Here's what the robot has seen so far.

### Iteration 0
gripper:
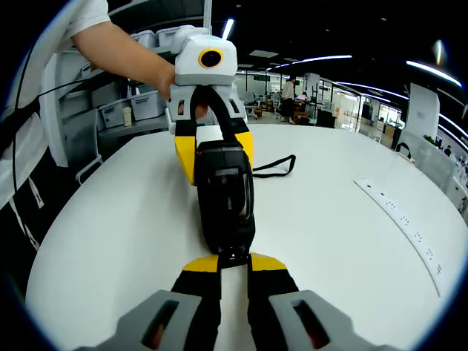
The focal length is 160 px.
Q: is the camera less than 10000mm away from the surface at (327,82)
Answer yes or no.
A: yes
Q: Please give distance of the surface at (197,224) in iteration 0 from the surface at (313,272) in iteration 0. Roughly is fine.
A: 127mm

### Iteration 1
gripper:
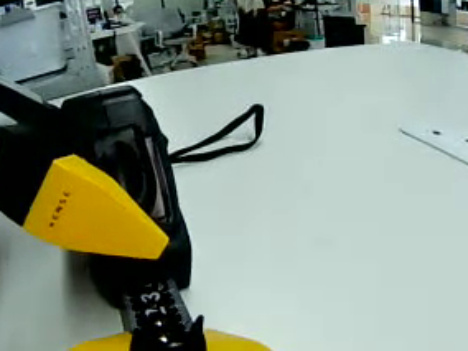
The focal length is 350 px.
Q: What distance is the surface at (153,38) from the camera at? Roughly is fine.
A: 4338mm
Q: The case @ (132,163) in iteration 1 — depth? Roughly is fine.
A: 134mm
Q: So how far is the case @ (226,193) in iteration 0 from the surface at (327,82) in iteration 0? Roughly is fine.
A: 6727mm
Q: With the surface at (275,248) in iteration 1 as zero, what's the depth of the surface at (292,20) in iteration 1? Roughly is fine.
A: 4056mm
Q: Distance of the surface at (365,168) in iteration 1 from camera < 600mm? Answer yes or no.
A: yes
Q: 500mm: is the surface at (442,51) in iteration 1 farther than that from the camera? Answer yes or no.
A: yes
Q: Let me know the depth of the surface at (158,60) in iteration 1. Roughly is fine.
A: 4317mm
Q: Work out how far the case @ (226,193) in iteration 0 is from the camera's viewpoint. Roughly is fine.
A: 110mm
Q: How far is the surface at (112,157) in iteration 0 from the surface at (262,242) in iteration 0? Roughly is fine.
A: 446mm
